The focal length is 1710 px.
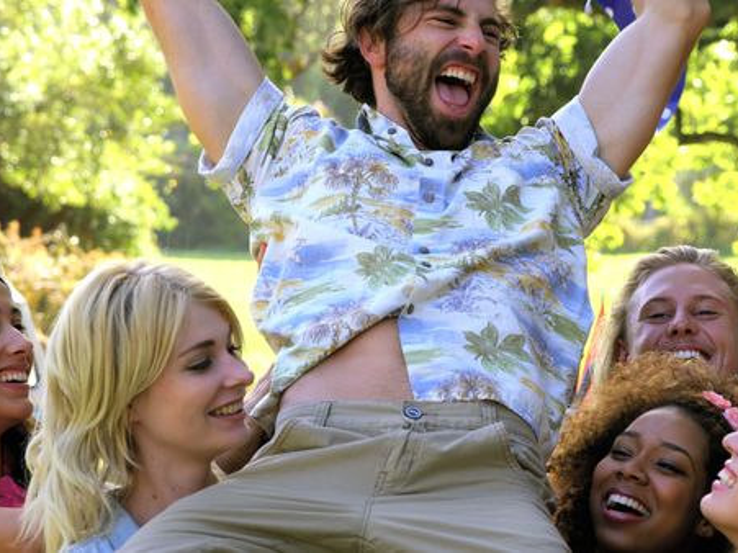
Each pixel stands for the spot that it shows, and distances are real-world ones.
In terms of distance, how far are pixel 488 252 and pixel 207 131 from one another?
2.38 feet

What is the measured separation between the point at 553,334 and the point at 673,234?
69.8 feet

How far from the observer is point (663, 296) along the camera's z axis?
4484 mm

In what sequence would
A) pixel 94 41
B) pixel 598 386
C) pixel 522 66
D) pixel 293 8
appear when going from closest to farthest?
1. pixel 598 386
2. pixel 522 66
3. pixel 293 8
4. pixel 94 41

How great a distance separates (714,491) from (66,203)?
1899cm

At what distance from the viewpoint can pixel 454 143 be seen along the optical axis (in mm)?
3844

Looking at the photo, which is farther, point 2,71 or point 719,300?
point 2,71

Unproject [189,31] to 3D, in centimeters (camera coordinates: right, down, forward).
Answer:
(-40, -55, 383)

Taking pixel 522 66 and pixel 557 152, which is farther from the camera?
pixel 522 66

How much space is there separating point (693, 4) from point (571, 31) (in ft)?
19.1

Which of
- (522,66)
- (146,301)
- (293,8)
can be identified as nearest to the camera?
(146,301)

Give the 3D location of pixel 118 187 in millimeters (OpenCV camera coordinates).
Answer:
(-3067, -1093, 20988)

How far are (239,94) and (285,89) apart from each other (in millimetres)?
6686

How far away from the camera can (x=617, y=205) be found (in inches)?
436

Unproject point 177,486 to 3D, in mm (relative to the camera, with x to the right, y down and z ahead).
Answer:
(-390, 429, 3491)

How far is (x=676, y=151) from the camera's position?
11338 millimetres

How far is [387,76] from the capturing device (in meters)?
3.95

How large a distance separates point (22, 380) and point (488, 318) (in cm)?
115

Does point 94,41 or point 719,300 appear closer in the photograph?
point 719,300

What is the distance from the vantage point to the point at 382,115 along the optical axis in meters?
3.93

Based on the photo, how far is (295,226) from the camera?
3637mm

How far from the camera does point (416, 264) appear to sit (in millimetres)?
3532

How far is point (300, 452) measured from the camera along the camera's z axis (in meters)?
3.35
